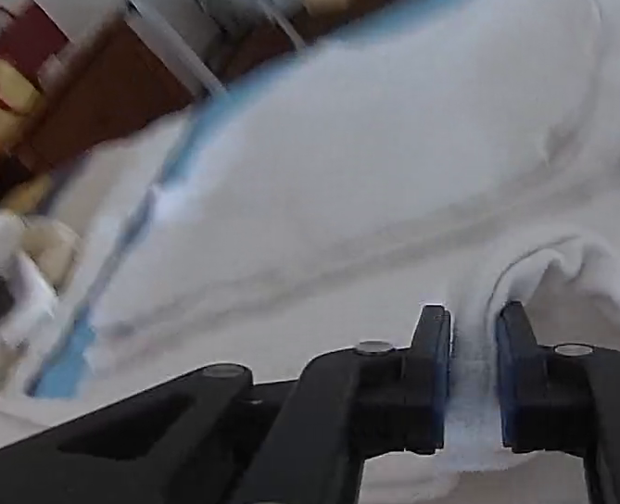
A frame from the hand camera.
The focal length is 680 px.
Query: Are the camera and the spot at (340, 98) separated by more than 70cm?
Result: No
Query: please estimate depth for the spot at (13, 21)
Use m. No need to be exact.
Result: About 1.58m
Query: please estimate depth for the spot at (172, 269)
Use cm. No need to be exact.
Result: About 51cm
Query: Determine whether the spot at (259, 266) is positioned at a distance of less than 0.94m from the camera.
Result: Yes
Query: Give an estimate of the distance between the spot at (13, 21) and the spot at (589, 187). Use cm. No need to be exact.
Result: About 168cm
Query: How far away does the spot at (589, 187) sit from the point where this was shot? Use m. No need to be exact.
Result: About 0.26m
